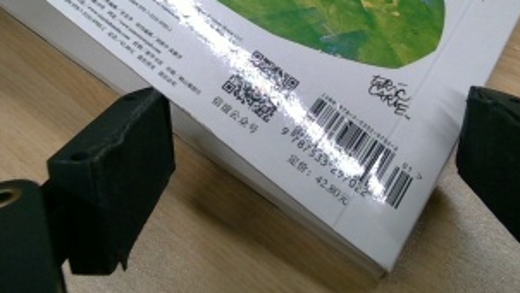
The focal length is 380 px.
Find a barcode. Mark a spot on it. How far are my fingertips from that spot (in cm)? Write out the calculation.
Where the fingertips would meet: at (313, 116), depth: about 11.2 cm
Barcode: at (355, 142), depth: about 9.7 cm
Ahead = object depth - fingertip depth = 9.7 - 11.2 = -1.5 cm
Right of the fingertips: about 1.0 cm
Down from the fingertips: about 0.6 cm
Distance = sqrt(ahead^2 + right^2 + down^2) = sqrt((-1.5)^2 + 1.0^2 + 0.6^2) = 1.9 cm
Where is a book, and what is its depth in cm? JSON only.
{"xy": [310, 9], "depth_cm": 11.0}
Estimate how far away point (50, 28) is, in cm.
13.9
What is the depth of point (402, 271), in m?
0.10
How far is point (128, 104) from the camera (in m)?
0.08
